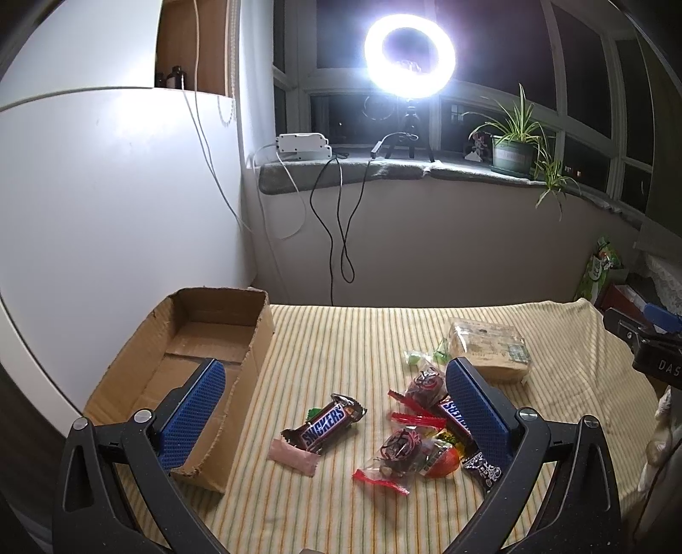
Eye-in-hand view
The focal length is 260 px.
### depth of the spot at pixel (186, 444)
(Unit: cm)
6.7

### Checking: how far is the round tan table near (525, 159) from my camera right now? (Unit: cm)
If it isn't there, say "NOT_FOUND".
NOT_FOUND

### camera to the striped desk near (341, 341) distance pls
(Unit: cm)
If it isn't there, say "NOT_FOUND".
35.0

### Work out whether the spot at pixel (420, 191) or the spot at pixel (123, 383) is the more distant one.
spot at pixel (420, 191)

